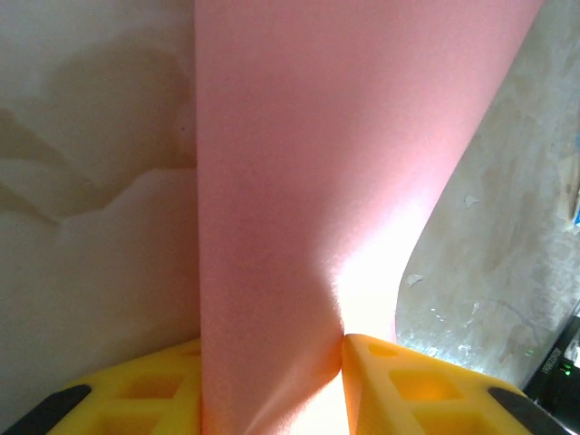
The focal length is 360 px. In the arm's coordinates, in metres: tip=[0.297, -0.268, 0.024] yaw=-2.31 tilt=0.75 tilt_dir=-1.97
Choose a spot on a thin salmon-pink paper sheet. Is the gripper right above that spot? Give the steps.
Thin salmon-pink paper sheet: pixel (341, 108)
Going straight down, the gripper lands at: (287, 350)
Offset right in the picture ≈ 0.017 m
Offset up in the picture ≈ 0.062 m
Picture right, in the arm's axes = (cos(yaw), sin(yaw)) = (cos(-2.31), sin(-2.31)) = (-0.674, -0.739)
Picture up, in the arm's axes = (-sin(yaw), cos(yaw)) = (0.739, -0.674)
Move = offset right * picture right + offset up * picture up = 0.017 * (-0.674, -0.739) + 0.062 * (0.739, -0.674) = (0.034, -0.054) m
New position = tip + move = (0.297, -0.268) + (0.034, -0.054) = (0.331, -0.322) m
Length of the move = sqrt(0.034^2 + (-0.054)^2) = 0.064 m
Lined up (within 0.02 m)? 0.064 >= 0.02, so no
